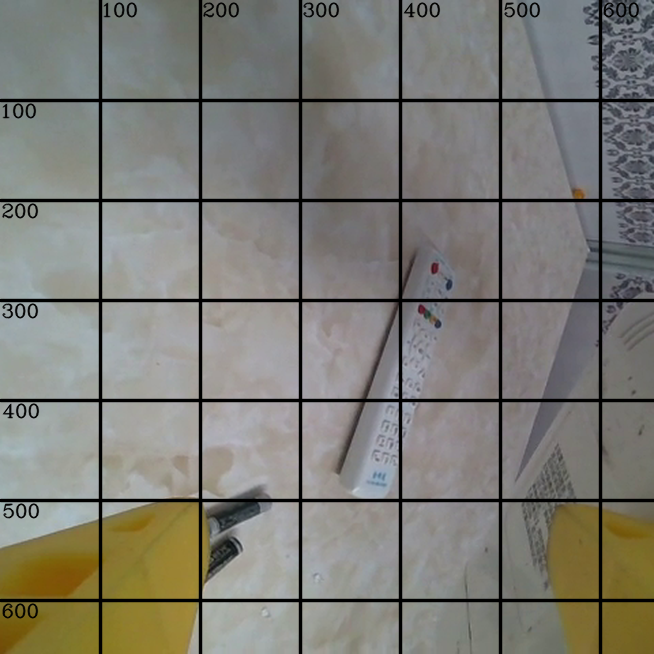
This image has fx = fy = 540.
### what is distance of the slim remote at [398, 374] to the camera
37.4 cm

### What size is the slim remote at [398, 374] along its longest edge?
18.3 cm

